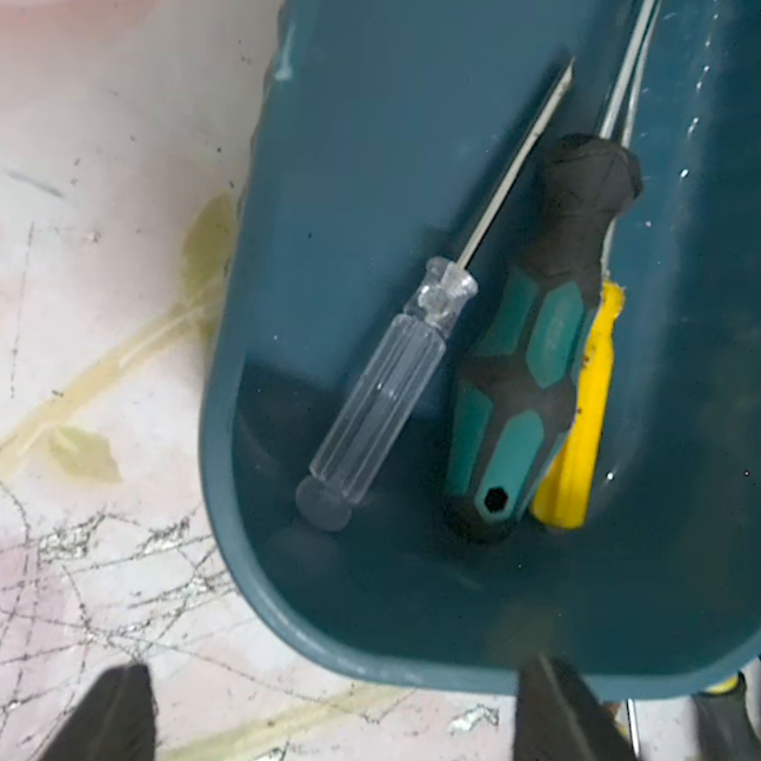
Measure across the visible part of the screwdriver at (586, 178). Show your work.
Real size ≈ 2.7 cm
Endpoints: (544, 166), (637, 194)
Size in pixels = √((637 - 544)² + (194 - 166)²) = 97 px
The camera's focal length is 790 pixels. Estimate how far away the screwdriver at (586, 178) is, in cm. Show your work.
Distance from the camera = focal length · real size / size in pixels = 790 · 2.7 / 97 = 22.0 cm
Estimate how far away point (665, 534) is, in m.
0.225
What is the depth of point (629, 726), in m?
0.262
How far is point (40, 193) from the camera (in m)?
0.196
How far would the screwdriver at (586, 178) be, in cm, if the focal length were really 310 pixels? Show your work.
Distance from the camera = focal length · real size / size in pixels = 310 · 2.7 / 97 = 8.6 cm
